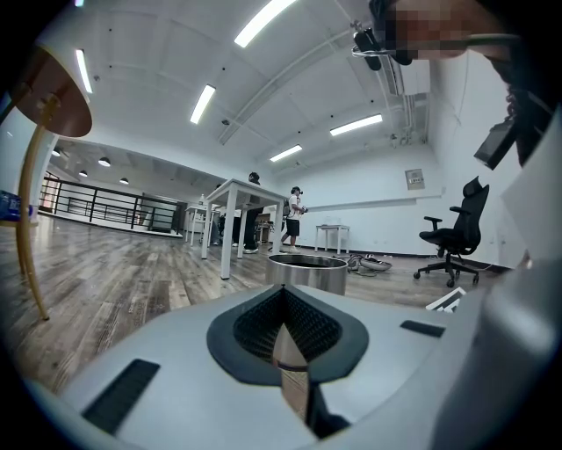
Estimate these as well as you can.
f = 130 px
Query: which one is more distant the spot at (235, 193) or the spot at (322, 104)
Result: spot at (322, 104)
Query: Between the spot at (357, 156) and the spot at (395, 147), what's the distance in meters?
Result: 1.16
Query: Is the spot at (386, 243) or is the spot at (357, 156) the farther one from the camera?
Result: spot at (357, 156)
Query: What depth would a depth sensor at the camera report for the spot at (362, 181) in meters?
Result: 3.46
